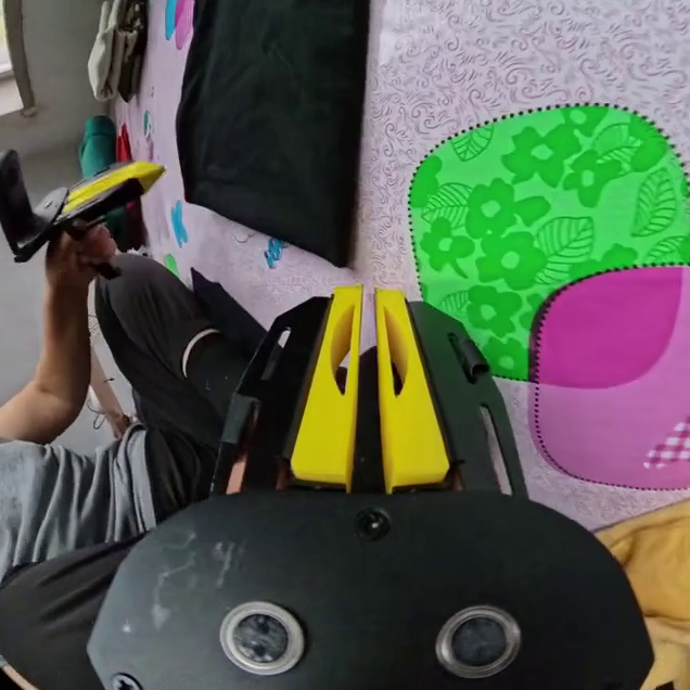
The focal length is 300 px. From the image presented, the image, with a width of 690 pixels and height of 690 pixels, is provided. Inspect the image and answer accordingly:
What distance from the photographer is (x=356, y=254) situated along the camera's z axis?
0.202 metres

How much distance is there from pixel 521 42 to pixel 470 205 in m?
0.085

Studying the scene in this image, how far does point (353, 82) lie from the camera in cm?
13.6

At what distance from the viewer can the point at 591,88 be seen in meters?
0.065

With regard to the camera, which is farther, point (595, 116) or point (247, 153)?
point (247, 153)

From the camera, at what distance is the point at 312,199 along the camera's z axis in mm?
191

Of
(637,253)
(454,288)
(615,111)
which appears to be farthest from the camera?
(454,288)

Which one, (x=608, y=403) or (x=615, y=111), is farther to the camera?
(x=608, y=403)

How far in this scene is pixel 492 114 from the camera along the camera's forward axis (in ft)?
0.332

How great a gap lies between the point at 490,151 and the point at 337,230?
108 millimetres

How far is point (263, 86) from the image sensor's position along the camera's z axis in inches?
7.02

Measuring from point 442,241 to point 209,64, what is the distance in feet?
1.019

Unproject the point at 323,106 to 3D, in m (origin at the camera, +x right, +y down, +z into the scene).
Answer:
(-0.017, -0.147, 0.153)

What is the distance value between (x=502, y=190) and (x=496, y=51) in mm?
69

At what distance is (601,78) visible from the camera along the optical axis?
2.37 inches

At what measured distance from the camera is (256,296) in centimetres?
34.2

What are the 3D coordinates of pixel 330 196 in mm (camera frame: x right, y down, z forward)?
(-11, -94, 179)

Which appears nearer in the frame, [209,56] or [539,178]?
[539,178]

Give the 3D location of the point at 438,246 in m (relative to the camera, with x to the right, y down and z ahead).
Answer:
(0.051, -0.053, 0.155)

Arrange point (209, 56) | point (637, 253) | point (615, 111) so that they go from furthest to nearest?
point (209, 56) > point (637, 253) > point (615, 111)

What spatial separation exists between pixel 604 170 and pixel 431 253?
0.327ft

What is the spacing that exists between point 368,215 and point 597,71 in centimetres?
15.1

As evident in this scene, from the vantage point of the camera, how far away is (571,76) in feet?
0.225
